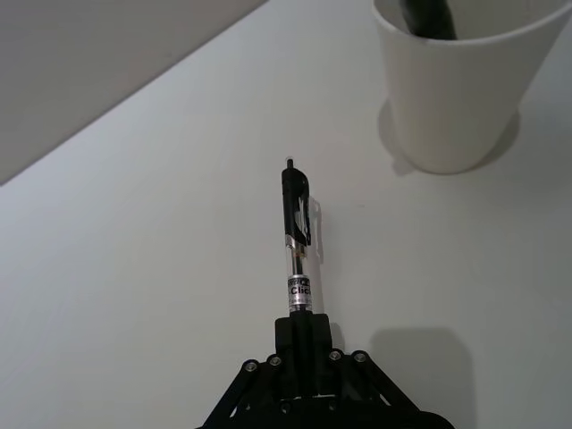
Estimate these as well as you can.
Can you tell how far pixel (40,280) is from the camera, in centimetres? 27.2 cm
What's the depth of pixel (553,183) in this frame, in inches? 8.2 in
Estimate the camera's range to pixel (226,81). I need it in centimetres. 32.9 cm
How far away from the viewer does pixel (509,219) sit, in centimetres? 20.5 cm
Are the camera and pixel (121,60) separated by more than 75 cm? no
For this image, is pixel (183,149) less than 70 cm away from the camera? yes
